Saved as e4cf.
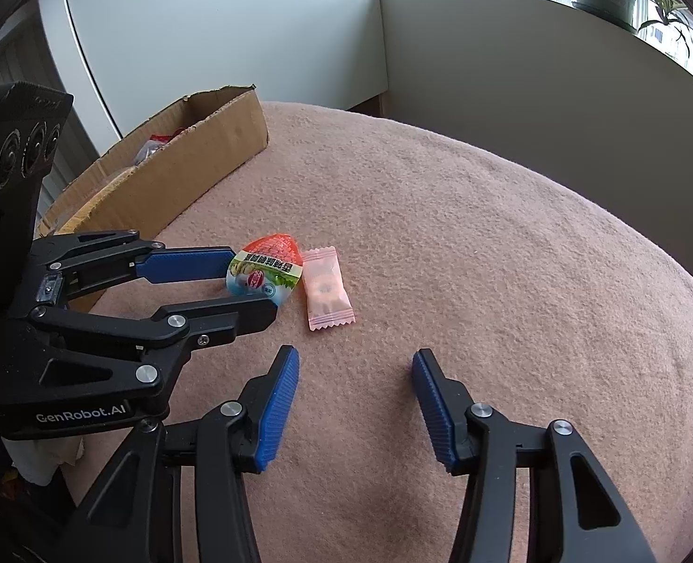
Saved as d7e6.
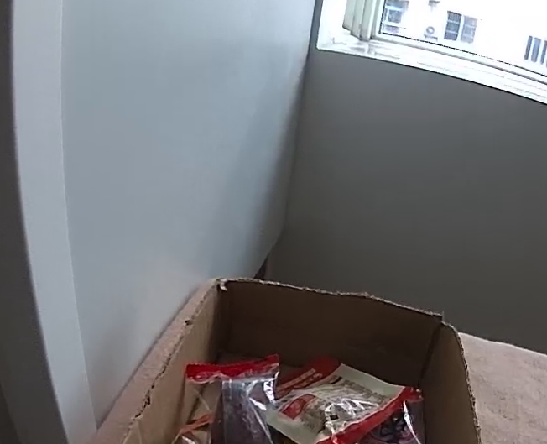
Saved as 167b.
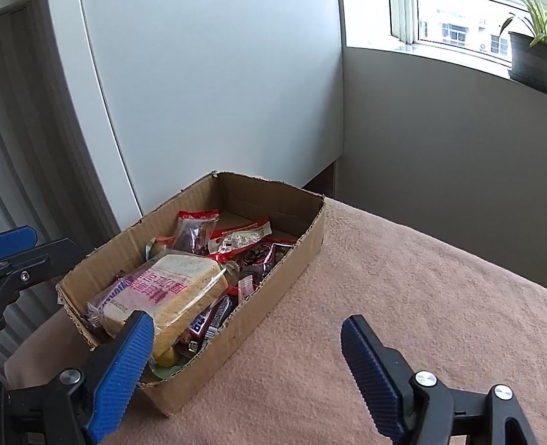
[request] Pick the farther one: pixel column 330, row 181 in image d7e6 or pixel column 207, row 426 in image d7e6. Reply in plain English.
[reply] pixel column 330, row 181 in image d7e6
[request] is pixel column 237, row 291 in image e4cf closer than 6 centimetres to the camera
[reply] no
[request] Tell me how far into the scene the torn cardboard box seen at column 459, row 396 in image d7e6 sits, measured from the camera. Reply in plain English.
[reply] I'd estimate 27.5 centimetres.
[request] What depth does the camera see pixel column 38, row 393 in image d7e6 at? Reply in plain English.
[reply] I'd estimate 24.1 centimetres.
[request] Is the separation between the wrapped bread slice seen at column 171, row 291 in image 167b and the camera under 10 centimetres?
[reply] no
